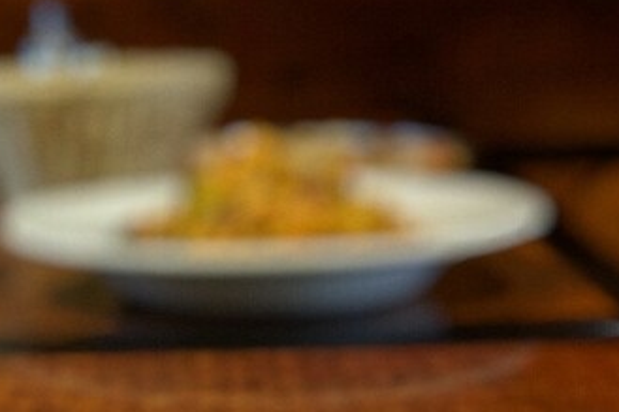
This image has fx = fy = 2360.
- the white oval plate at [275, 260] longest dimension: 26cm.
- nearer item, the white oval plate at [275, 260] vs the wicker basket: The white oval plate.
